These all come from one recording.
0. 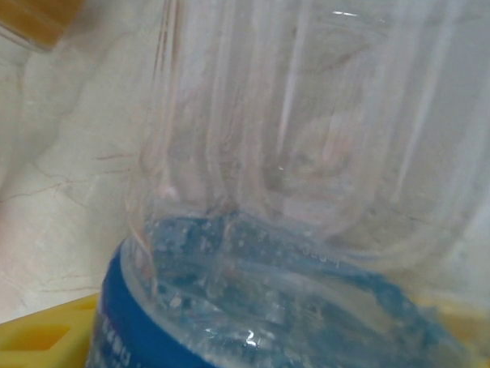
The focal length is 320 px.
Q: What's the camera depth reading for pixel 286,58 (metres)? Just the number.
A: 0.08
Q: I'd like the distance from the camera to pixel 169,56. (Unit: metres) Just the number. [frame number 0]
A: 0.09
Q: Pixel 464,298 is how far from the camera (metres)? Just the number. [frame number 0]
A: 0.09
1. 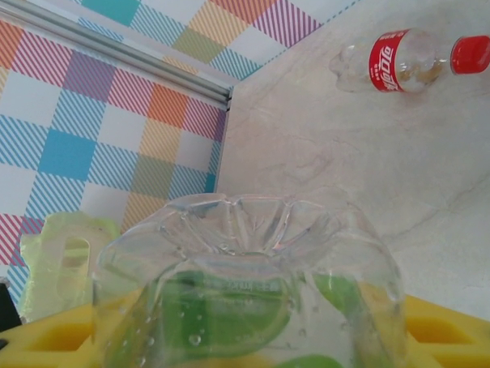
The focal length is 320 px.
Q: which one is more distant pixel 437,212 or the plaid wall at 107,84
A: plaid wall at 107,84
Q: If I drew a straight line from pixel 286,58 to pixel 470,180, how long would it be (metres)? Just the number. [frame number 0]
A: 0.06
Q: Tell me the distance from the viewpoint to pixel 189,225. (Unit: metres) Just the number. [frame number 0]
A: 0.08
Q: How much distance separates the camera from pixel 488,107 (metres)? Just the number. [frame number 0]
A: 0.08
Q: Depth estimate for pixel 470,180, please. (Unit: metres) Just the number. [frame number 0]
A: 0.09
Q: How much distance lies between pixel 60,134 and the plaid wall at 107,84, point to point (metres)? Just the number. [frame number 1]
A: 0.15
